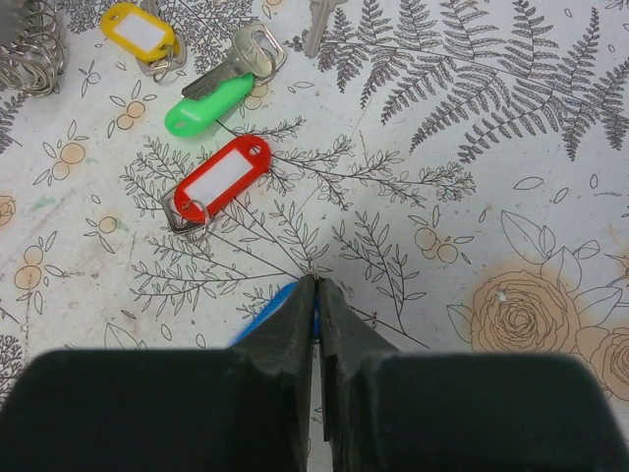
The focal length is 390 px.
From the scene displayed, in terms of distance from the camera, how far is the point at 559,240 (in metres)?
0.15

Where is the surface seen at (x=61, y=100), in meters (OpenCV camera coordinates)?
(-0.128, -0.070, 0.190)

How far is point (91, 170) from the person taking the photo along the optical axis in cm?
17.9

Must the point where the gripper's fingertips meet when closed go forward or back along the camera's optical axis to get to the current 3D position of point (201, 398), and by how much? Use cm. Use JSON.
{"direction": "back", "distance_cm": 11.7}

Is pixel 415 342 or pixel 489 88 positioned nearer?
pixel 415 342

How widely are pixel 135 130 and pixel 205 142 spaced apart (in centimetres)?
3.7

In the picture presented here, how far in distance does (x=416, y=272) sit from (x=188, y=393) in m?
0.13

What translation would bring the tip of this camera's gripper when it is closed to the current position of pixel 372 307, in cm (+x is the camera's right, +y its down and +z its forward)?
(2.2, 0.8, 0.4)

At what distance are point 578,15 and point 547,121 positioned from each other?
5.7 centimetres

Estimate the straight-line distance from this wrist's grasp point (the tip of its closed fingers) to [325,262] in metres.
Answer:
0.01

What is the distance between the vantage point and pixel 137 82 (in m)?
0.19

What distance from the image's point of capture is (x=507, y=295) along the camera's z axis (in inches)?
5.88

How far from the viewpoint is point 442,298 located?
0.15 m

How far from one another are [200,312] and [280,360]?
3.74 inches

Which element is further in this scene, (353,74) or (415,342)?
(353,74)

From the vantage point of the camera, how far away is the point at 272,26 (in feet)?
0.62

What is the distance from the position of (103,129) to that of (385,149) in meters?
0.14

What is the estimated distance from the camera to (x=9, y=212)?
178 millimetres

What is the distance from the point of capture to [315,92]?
17.8cm

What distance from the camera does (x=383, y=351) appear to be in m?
0.08

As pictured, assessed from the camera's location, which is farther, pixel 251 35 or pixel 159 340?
pixel 251 35

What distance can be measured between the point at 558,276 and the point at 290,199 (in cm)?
11.2

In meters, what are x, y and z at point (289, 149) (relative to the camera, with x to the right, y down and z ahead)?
(-0.013, -0.041, 0.173)

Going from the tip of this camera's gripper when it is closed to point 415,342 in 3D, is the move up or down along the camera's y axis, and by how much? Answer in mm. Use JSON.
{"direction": "down", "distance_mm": 21}

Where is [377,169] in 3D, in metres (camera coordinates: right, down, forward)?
(0.026, -0.031, 0.167)
